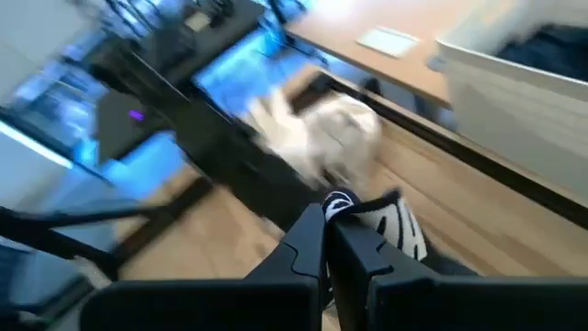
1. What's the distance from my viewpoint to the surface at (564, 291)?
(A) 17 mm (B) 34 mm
(B)
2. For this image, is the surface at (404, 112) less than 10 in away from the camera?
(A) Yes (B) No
(B)
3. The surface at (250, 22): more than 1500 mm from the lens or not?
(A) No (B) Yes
(A)
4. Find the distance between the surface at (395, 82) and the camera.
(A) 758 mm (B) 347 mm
(A)
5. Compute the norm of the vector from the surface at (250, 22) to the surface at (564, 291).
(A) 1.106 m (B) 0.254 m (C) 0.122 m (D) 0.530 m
(A)
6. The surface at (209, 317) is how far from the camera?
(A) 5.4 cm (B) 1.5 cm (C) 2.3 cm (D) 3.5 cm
(D)
